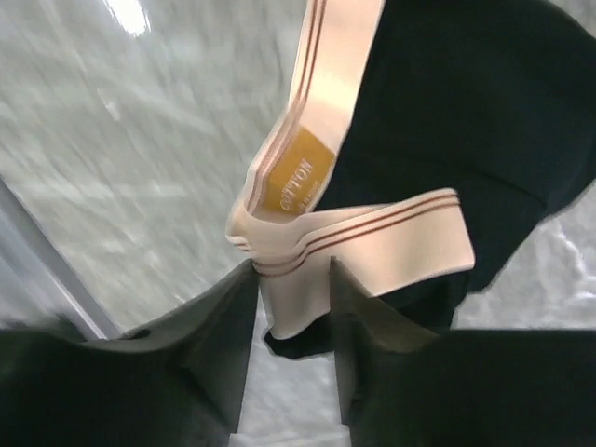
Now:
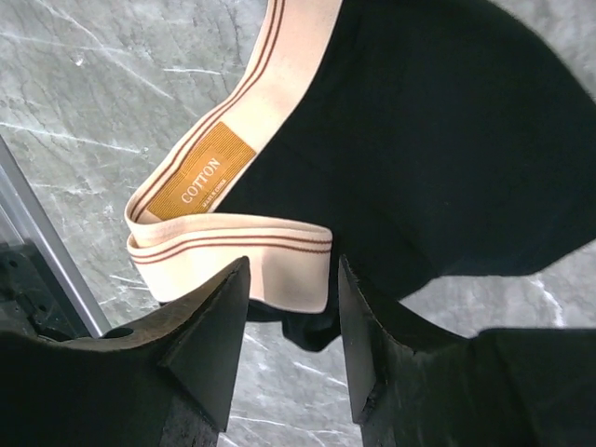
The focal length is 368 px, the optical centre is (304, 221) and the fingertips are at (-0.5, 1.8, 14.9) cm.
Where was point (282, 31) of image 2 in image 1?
[322, 42]
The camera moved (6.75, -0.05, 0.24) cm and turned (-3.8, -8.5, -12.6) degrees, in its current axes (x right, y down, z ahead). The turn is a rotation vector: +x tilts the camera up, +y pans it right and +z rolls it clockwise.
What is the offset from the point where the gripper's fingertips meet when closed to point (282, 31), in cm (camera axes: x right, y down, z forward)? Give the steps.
Match in image 1: (322, 42)
Lens distortion: small
Without the rotation = (322, 42) rotated by (3.8, 8.5, 12.6) degrees = (423, 21)
Parallax in x = 423 - 282 = 141 px
Pixels from centre = 423 - 304 = 119 px
Depth = (focal length · move right - pixels from centre · move ahead) / parallax = (368 · 6.75 - 119 · 0.24) / 141 = (2484 - 28.56) / 141 = 2455.44 / 141 = 17.4 cm
Right of the camera = (x - centre x) · depth / focal length = (282 - 304) · 17.4 / 368 = -1.0 cm
Down from the camera = (y - centre y) · depth / focal length = (31 - 221) · 17.4 / 368 = -9.0 cm
From the fingertips = (right, down, depth) - fingertips = (-1.0, -9.0, 17.4) - (-0.5, 1.8, 14.9) = (-0.5, -10.8, 2.5) cm
Between the fingers? no
